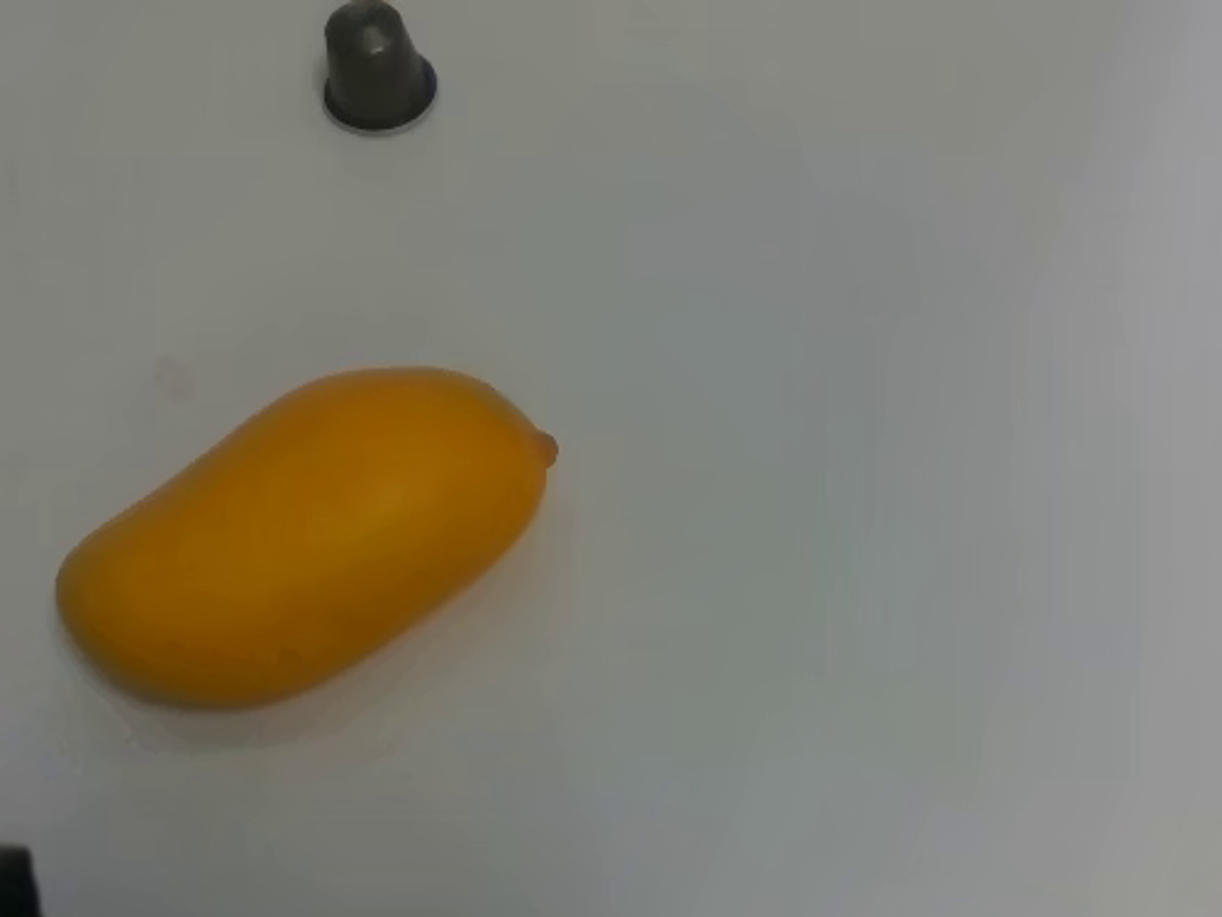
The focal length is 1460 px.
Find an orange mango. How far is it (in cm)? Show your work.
Pixel: (303, 537)
Endpoints: (113, 680), (504, 397)
Size in the image = sqrt((504 - 113)**2 + (680 - 397)**2) = 483 px
Actual size ~ 11.7 cm
Distance = focal length * actual size / size in the image = 1460 * 11.7 / 483 = 35.4 cm
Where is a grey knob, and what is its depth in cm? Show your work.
Pixel: (379, 62)
Endpoints: (328, 67), (430, 67)
Size in the image = 430 - 328 = 102 px
Actual size ~ 3.2 cm
Distance = focal length * actual size / size in the image = 1460 * 3.2 / 102 = 45.8 cm
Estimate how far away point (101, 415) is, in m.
0.417
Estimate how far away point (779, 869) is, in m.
0.350
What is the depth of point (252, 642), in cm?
34.1
